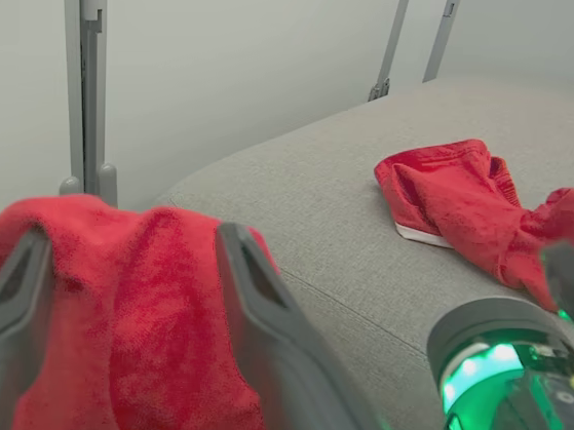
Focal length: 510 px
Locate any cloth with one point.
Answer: [130, 319]
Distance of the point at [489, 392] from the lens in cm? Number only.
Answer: 16
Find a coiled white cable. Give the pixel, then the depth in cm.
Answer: not in frame
